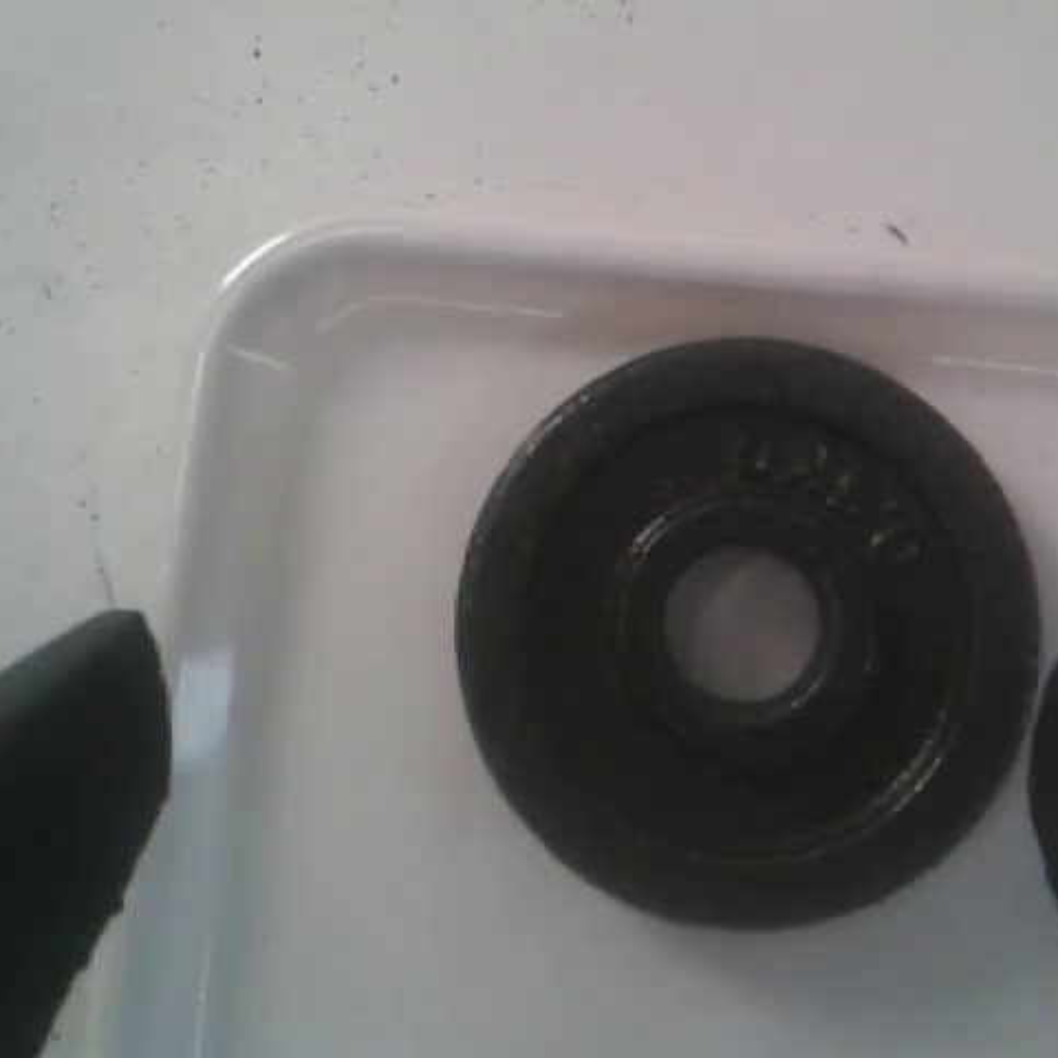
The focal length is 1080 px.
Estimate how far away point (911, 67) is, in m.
0.182
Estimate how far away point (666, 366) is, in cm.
16.4
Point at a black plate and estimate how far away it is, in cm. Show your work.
Position in the image: (552, 664)
Edge pixels: (747, 340), (747, 926)
Apparent size = 926 - 340 = 586 px
True size: about 8.6 cm
Distance = focal length * true size / apparent size = 1080 * 8.6 / 586 = 15.8 cm
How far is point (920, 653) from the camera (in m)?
0.161
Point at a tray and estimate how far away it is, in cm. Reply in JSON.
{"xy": [340, 937], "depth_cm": 17.2}
